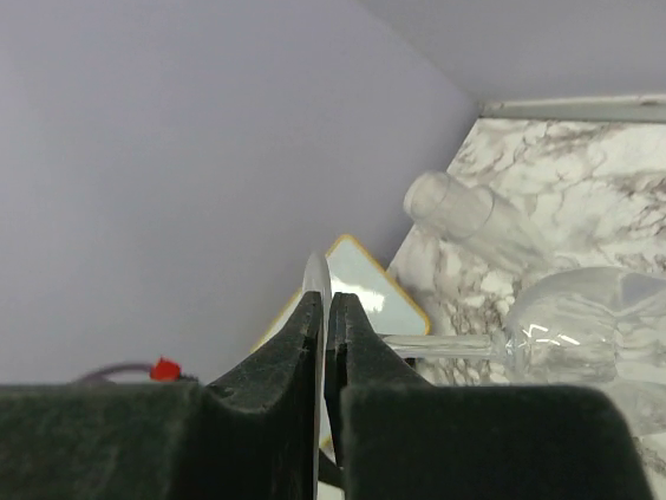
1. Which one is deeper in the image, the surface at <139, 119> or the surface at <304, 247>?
the surface at <304, 247>
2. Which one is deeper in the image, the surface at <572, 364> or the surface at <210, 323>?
the surface at <210, 323>
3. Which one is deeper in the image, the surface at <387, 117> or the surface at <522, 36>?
the surface at <387, 117>
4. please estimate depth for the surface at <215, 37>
around 0.716 meters
